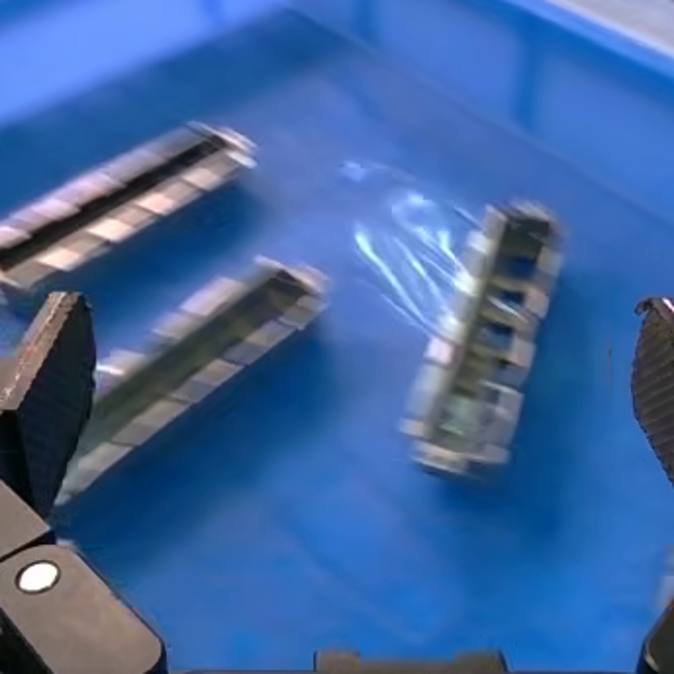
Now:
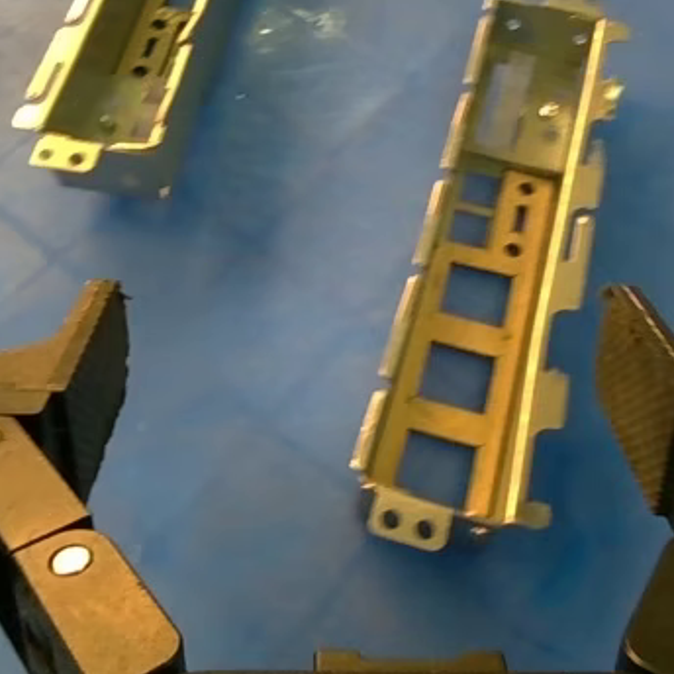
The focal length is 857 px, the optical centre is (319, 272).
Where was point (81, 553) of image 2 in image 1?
on the gripper
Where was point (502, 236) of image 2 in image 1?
out of view
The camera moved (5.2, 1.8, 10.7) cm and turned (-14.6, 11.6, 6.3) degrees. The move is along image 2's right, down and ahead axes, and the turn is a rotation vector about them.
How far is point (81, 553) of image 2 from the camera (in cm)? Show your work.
Match in image 1: it moves with the camera, so can't triangulate
Estimated depth ≈ 8.5 cm
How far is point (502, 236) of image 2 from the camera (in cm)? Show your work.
Match in image 1: out of view, so can't triangulate
Estimated depth ≈ 23.9 cm
